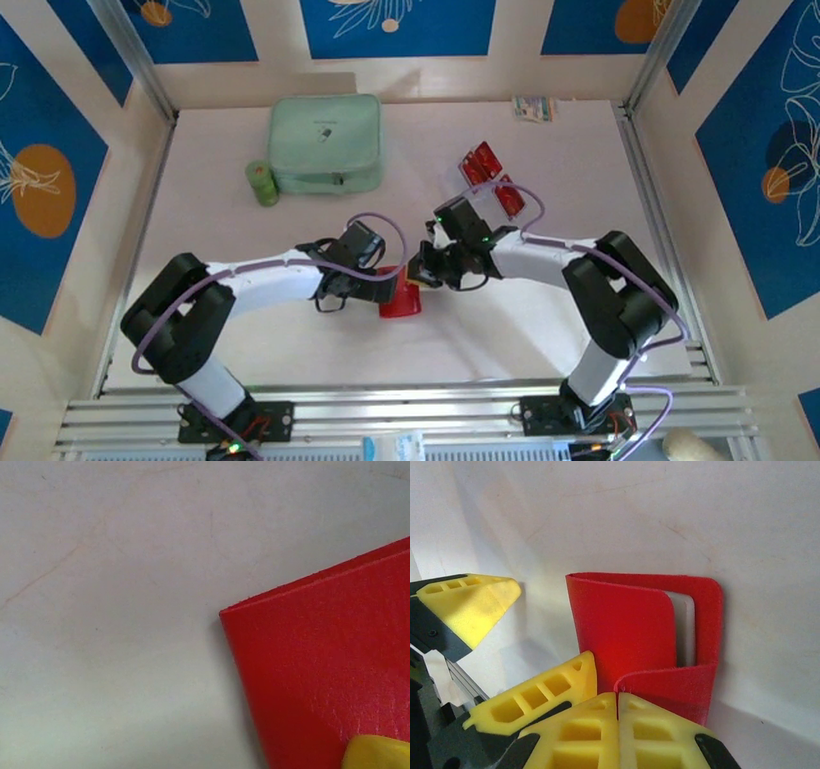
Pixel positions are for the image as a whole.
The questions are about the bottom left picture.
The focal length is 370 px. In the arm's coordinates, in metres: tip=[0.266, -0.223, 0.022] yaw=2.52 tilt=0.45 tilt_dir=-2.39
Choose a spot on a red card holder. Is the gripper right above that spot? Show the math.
Red card holder: at (340, 665)
Where the gripper would land: (156, 744)
Gap right in the picture ≈ 0.048 m
Gap up in the picture ≈ 0.022 m
Picture right, in the arm's axes = (cos(yaw), sin(yaw)) = (cos(2.52), sin(2.52)) = (-0.813, 0.582)
Picture up, in the arm's axes = (-sin(yaw), cos(yaw)) = (-0.582, -0.813)
Move = gap right × picture right + gap up × picture up = 0.048 × (-0.813, 0.582) + 0.022 × (-0.582, -0.813) = (-0.052, 0.010) m
Goal = tip + move = (0.266, -0.223) + (-0.052, 0.010) = (0.214, -0.213) m
Length of the move = √((-0.052)² + 0.010²) = 0.053 m
Lined up (within 0.02 m)? 0.053 ≥ 0.02, so no
